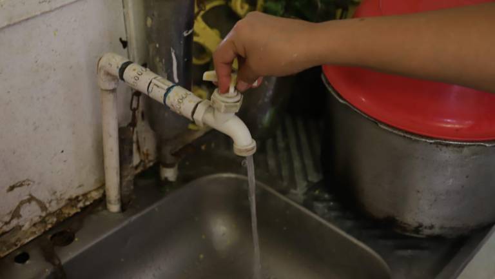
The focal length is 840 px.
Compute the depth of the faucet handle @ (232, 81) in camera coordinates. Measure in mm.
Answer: Approximately 1058 mm.
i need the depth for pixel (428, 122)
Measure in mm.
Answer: Approximately 1113 mm.
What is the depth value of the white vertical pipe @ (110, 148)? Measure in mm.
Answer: Approximately 1220 mm.
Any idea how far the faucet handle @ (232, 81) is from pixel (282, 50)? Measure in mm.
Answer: Approximately 89 mm.
